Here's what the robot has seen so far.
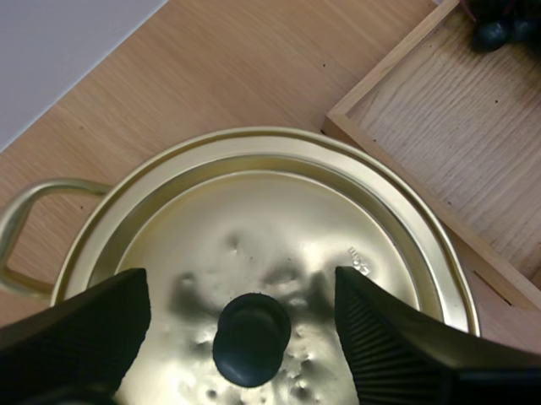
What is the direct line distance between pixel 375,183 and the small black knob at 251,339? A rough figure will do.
0.08 metres.

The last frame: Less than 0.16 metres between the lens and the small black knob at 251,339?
Yes.

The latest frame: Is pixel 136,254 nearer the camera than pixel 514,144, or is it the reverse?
Pixel 136,254.

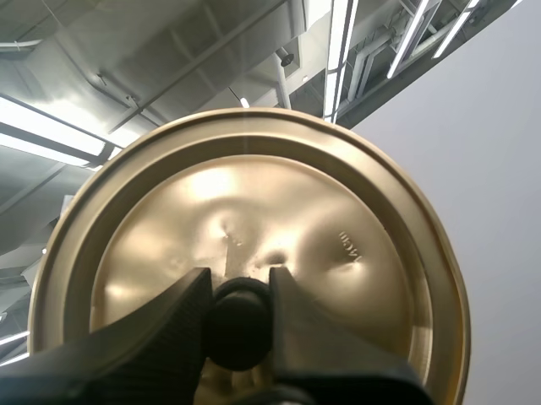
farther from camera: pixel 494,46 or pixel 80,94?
Pixel 80,94.

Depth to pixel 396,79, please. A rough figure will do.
2.12 metres.

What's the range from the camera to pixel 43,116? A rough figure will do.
0.84 metres.

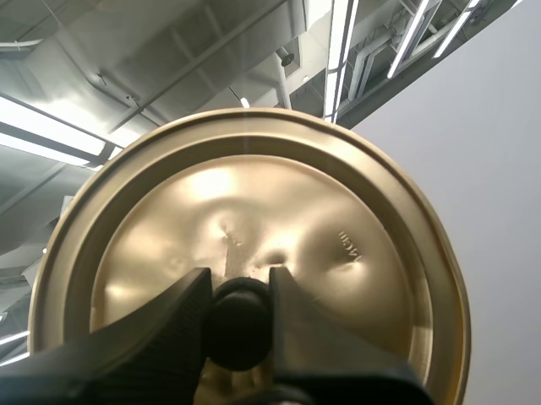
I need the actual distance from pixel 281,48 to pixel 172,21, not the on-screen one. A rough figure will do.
0.55 metres.

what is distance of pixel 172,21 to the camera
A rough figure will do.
0.99 metres.

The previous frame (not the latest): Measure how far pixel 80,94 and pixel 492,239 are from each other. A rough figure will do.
1.18 metres.

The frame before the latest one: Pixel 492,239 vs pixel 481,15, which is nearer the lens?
Pixel 492,239.

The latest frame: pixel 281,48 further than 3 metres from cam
No.

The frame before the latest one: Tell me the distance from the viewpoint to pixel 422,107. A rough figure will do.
0.34 metres.

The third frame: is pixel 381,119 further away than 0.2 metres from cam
Yes.

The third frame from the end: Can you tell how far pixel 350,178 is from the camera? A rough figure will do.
0.14 metres.

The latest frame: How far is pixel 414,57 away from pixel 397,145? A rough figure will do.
2.07 metres.

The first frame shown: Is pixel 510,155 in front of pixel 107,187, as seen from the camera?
No.

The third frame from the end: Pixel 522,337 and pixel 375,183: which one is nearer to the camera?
Pixel 375,183.

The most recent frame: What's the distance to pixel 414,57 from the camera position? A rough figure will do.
2.06 metres.

